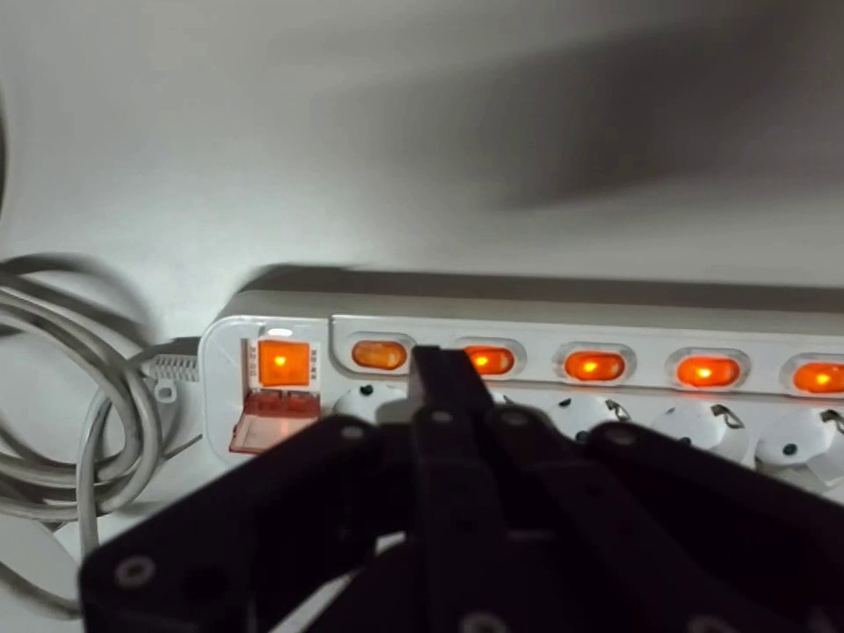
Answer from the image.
Query: What's the square lit switch located at (284, 361)'s width? In metres, please. Digits only.
Result: 0.022
Query: Tell me how far into the scene the square lit switch located at (284, 361) sits, measured from the camera. In metres, please. Digits only.
Result: 0.268
Query: So how far away from us is the rocker located at (380, 353) in this picture? In metres, please. Digits only.
Result: 0.261
Query: How far off is the square lit switch located at (284, 361) from the rocker located at (380, 353)? In metres, please. Digits only.
Result: 0.040
